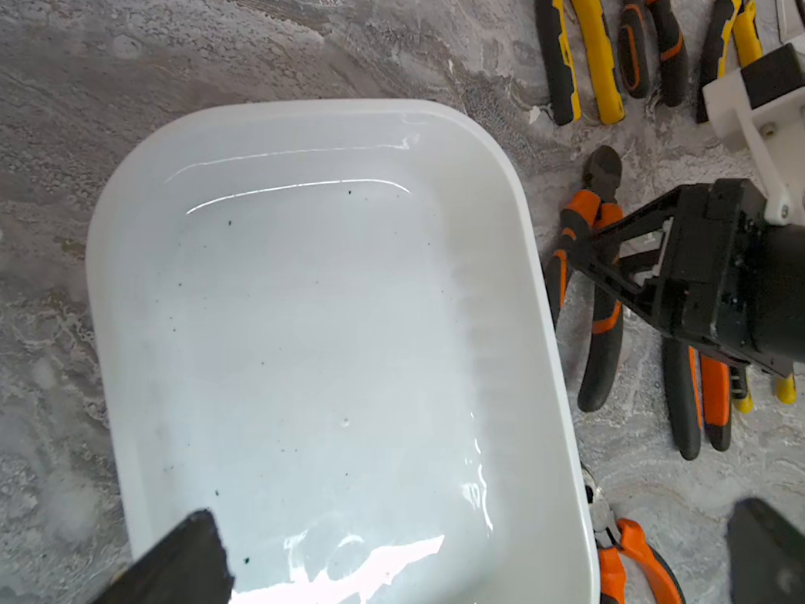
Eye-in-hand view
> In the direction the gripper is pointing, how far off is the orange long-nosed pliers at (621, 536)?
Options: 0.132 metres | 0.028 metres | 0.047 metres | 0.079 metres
0.132 metres
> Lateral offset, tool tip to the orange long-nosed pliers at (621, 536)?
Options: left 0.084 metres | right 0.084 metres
right 0.084 metres
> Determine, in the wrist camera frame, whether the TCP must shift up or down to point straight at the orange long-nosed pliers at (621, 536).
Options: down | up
down
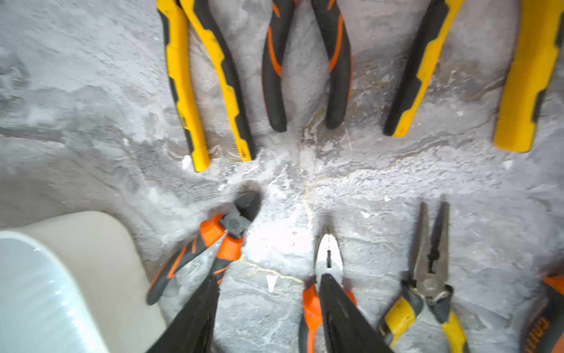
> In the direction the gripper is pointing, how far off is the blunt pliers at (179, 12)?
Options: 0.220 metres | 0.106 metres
0.106 metres
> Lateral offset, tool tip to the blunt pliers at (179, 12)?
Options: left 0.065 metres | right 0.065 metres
left 0.065 metres
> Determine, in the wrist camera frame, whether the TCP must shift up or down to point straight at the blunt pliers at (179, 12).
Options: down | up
up
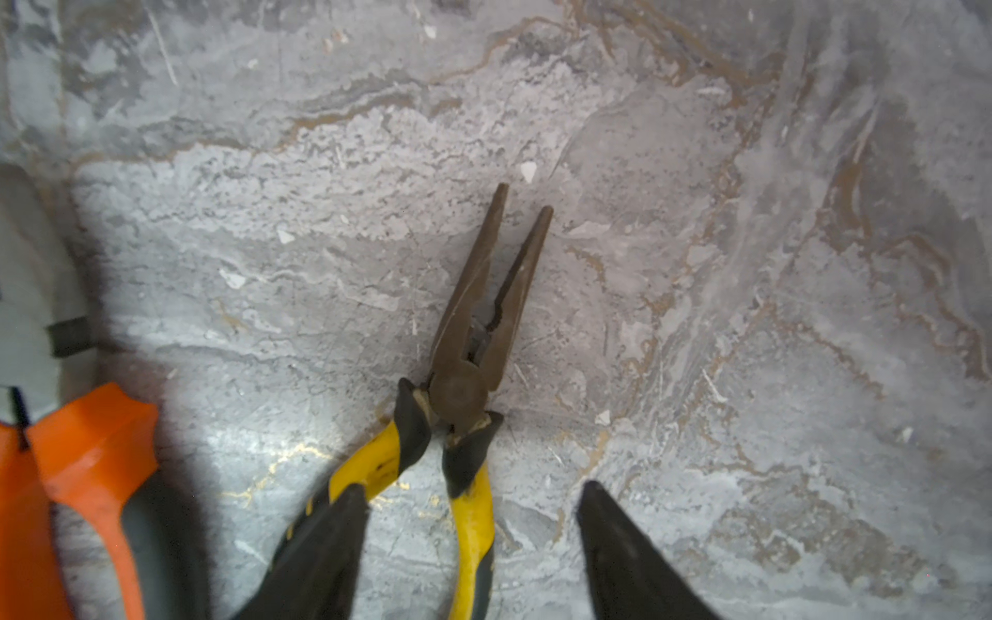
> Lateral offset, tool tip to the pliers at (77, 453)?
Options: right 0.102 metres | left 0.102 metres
left 0.102 metres
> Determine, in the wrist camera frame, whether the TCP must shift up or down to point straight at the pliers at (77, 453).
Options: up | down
up
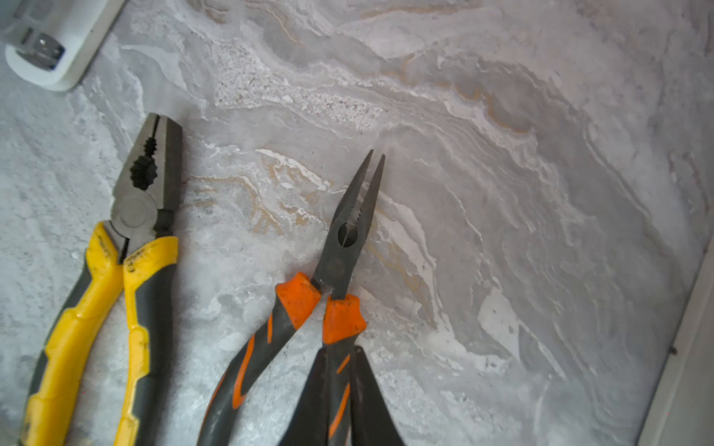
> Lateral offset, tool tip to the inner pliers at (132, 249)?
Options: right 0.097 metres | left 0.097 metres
left 0.097 metres
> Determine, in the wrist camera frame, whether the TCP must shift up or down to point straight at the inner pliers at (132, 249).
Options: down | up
up
